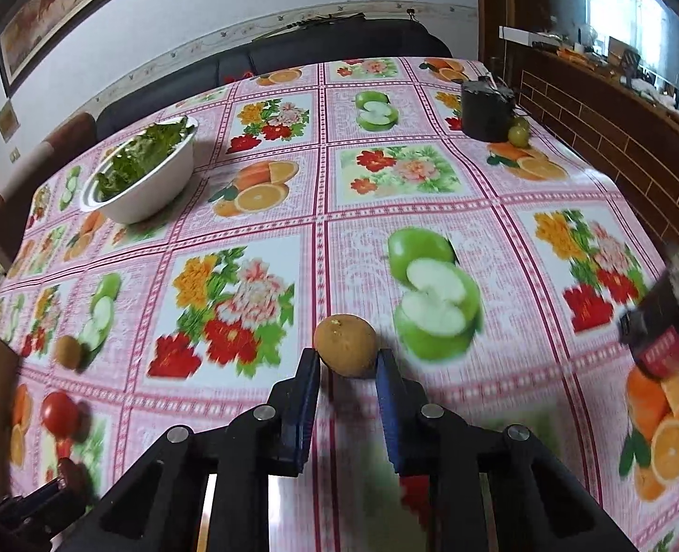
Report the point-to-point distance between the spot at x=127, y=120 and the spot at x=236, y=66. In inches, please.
25.2 in

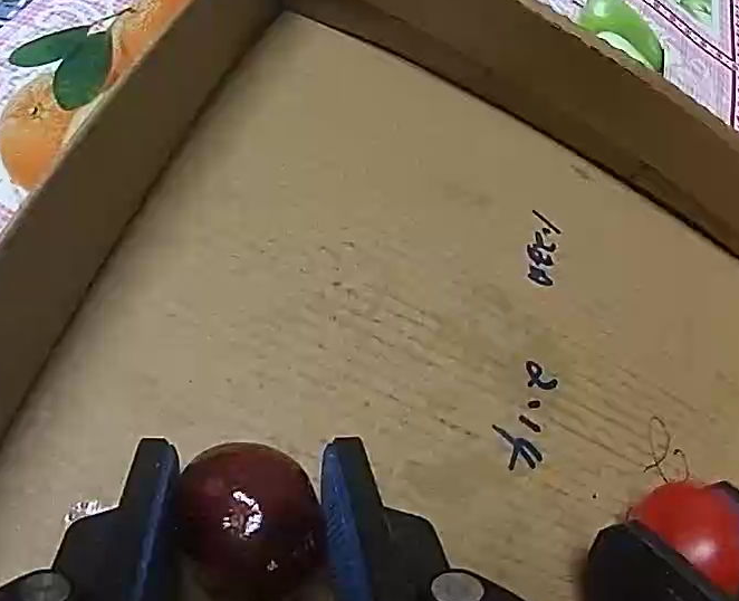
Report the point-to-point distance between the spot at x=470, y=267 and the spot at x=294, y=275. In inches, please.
1.8 in

